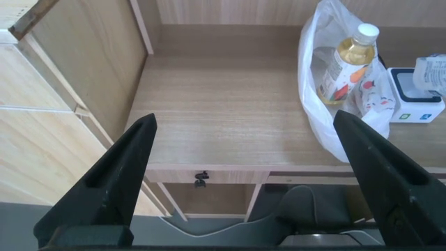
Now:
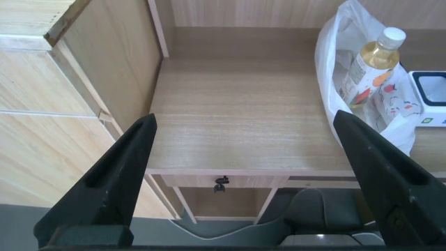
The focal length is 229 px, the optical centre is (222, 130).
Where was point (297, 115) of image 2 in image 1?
[278, 111]
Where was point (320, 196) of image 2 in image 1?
[310, 193]
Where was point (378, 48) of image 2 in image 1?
[353, 44]
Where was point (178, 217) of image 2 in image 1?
[169, 215]
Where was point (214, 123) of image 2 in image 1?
[194, 119]
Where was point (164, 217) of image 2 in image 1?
[154, 215]
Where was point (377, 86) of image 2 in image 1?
[355, 82]
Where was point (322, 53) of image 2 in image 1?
[301, 49]
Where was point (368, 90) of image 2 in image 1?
[347, 86]
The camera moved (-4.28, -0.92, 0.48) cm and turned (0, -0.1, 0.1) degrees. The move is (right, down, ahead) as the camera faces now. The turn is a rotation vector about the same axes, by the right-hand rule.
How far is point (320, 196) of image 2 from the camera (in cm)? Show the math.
Match in image 1: (310, 193)
Lens distortion: small
Without the rotation = (310, 193) rotated by (0, 0.1, -0.1) degrees = (311, 193)
Shift in x = 311 - 320 = -9 px, too small to triangulate
Depth by eye ~ 112.3 cm
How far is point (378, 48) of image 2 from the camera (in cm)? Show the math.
Match in image 1: (353, 44)
Lens distortion: small
Without the rotation = (353, 44) rotated by (0, 0.1, -0.1) degrees = (353, 44)
Shift in x = 353 - 378 = -25 px
Pixels from centre = 353 - 222 = 131 px
Depth = (focal length * move right - pixels from centre * move ahead) / shift = (229 * (-4.28) - 131 * 0.48) / (-25) = (-980.12 - 62.88) / (-25) = -1043 / (-25) = 41.7 cm
